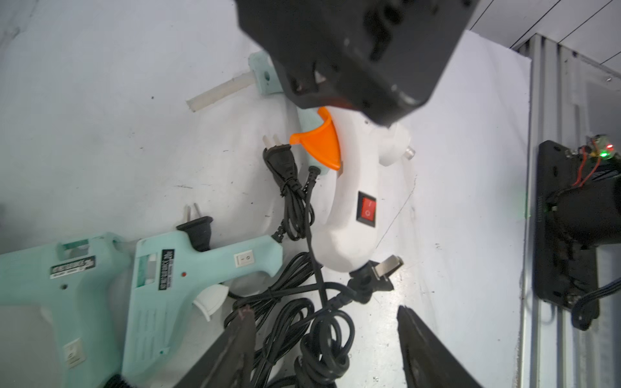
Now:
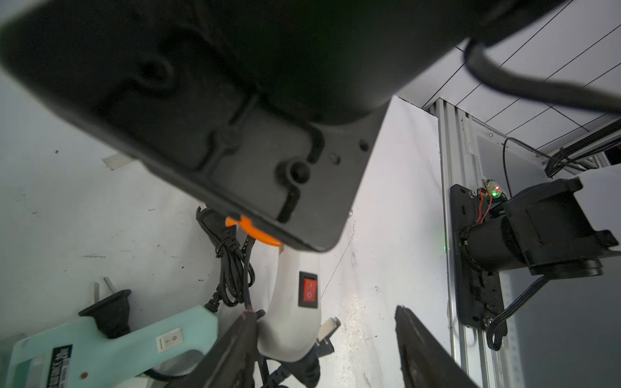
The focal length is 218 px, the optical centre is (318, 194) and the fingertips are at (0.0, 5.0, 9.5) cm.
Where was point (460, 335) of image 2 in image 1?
[534, 308]
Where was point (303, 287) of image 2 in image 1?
[362, 205]
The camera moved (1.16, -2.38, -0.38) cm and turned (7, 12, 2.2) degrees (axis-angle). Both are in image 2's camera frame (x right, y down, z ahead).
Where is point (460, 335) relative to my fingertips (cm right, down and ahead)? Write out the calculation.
In image 1: (534, 308)
Lens distortion: small, but non-square pixels can throw off triangulation
Estimated depth: about 26.8 cm
Right of the camera: about 17.5 cm
Down from the camera: about 16.3 cm
From the fingertips = (right, down, depth) - fingertips = (17.5, 16.3, 26.8) - (0.0, 5.0, 9.5) = (17.5, 11.3, 17.3) cm
If I closed now, would that point be between the fingertips? no
